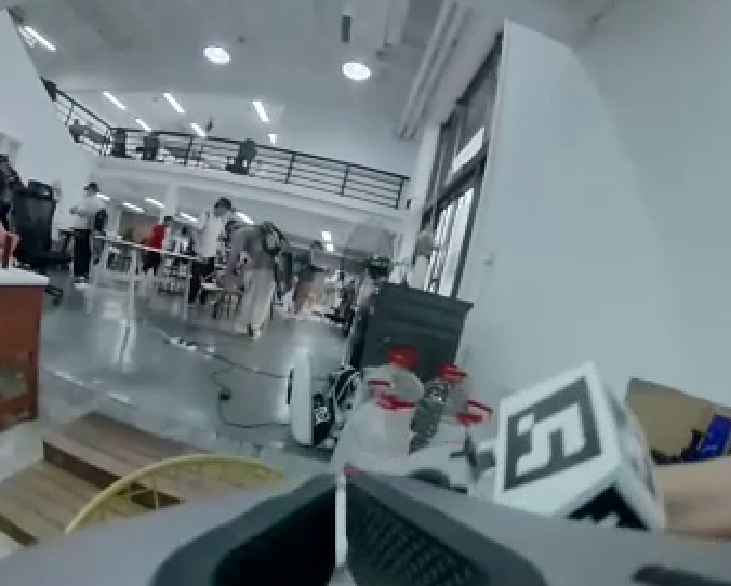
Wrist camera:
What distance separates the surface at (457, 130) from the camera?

5.1 metres

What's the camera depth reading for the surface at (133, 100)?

5.5 metres

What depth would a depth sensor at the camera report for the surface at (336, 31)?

4.9 metres

